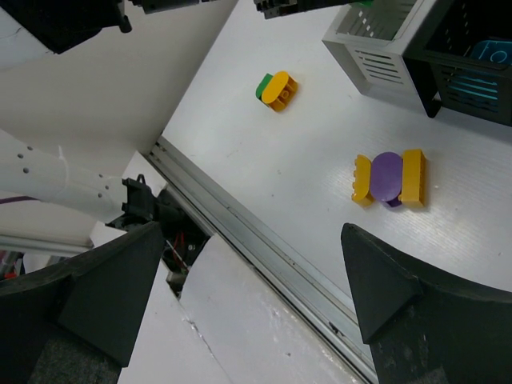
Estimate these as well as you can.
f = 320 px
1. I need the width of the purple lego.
1.4 inches or so.
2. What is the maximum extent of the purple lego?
Roughly 2.6 inches at its longest.
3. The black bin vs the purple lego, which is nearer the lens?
The black bin.
